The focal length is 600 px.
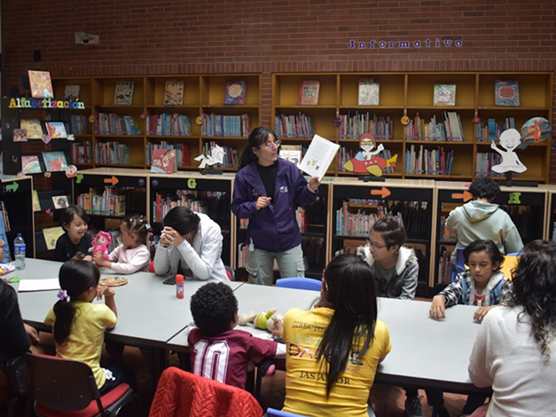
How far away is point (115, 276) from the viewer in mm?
3842

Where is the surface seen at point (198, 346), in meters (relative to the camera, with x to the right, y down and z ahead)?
(-0.34, 0.58, 2.51)

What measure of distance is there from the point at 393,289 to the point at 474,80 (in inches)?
165

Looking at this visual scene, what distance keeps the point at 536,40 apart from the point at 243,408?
5937 mm

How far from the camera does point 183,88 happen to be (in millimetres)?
7689

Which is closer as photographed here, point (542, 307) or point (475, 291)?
point (542, 307)

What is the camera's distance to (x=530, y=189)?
5461mm

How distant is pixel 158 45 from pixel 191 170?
1654 millimetres

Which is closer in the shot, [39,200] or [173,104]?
[39,200]

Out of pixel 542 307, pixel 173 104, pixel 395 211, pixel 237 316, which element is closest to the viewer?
pixel 542 307

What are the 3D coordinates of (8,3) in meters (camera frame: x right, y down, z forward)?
(-3.73, -2.84, 8.13)

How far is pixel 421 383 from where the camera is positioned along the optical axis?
2420 mm

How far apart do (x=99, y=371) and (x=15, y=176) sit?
3.67 m

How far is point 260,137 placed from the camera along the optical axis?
4.25 meters

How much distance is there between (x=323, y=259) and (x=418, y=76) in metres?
2.59

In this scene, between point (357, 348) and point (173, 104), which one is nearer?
point (357, 348)

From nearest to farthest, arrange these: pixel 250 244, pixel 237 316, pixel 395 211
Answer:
pixel 237 316 < pixel 250 244 < pixel 395 211

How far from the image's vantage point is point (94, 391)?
8.25 feet

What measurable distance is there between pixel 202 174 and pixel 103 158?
2.38m

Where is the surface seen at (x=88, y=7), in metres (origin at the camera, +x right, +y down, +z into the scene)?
(-2.52, -2.66, 7.83)

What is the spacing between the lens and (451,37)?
678 centimetres

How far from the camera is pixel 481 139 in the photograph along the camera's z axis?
6.85m

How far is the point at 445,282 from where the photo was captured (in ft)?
19.5
